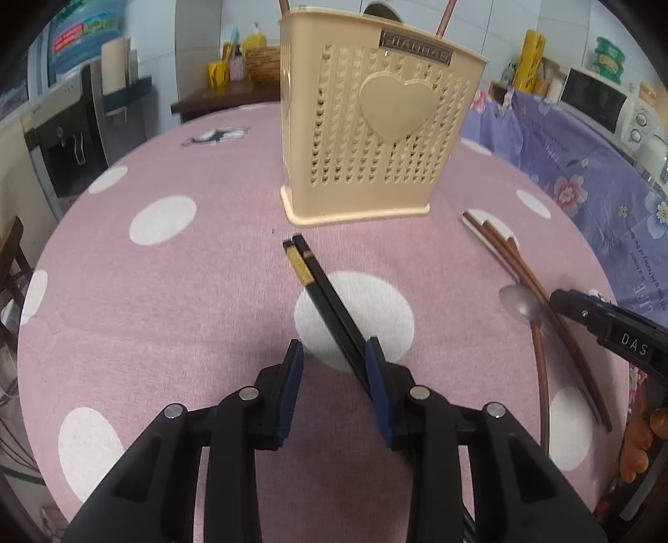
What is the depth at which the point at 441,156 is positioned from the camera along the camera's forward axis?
0.173 m

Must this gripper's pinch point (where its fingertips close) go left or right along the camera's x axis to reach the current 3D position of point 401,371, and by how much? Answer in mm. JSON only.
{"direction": "right", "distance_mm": 25}

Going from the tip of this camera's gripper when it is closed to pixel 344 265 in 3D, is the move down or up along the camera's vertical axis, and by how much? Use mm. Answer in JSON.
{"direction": "up", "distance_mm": 45}

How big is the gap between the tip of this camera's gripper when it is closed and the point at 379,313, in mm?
37

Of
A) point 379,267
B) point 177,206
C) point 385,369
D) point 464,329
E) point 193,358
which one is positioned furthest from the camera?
point 177,206

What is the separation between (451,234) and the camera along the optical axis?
0.209 meters

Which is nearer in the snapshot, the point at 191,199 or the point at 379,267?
the point at 379,267

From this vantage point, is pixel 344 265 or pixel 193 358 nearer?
pixel 193 358

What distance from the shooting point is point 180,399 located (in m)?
0.103

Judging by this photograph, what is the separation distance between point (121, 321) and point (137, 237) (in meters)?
0.084

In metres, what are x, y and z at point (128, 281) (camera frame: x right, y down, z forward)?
(-0.149, 0.001, 0.141)

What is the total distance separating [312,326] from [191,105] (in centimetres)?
79.9

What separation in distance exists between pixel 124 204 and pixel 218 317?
0.653 ft

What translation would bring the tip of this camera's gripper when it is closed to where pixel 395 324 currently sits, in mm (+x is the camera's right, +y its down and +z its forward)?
(36, -9, 16)

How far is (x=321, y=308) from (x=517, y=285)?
169 millimetres

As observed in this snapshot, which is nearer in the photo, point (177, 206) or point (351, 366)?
point (351, 366)

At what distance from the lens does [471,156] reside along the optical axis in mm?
370

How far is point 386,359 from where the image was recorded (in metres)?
0.132

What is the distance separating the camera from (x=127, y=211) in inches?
7.49

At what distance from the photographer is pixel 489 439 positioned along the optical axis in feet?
0.171

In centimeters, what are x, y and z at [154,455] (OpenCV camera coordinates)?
(-4.9, 4.8, 4.4)

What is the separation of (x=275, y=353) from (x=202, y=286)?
2.62 inches

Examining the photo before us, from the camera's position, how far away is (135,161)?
26.5 centimetres

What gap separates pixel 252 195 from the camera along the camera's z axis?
0.213 meters

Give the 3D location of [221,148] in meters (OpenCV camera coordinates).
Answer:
(-0.149, -0.172, 0.281)

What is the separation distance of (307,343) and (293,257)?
5.9 cm

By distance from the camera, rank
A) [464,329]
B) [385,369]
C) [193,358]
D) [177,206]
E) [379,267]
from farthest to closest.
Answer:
[177,206]
[379,267]
[464,329]
[193,358]
[385,369]
